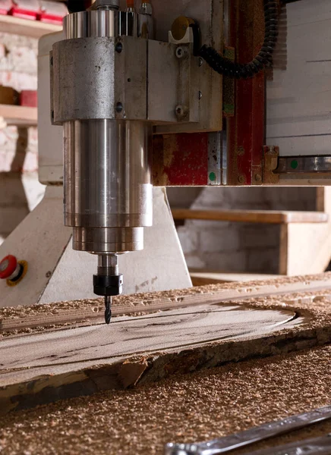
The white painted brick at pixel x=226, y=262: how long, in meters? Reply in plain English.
Based on the photo, the length of the white painted brick at pixel x=226, y=262 is estimated at 0.18 metres.
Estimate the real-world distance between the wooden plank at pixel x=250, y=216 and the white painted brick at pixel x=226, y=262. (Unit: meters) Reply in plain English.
Taking depth into account, the wooden plank at pixel x=250, y=216 and the white painted brick at pixel x=226, y=262 are 0.82 metres apart.
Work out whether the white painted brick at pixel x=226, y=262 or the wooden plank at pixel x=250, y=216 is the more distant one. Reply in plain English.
Between the white painted brick at pixel x=226, y=262 and the wooden plank at pixel x=250, y=216, the more distant from the lens is the white painted brick.
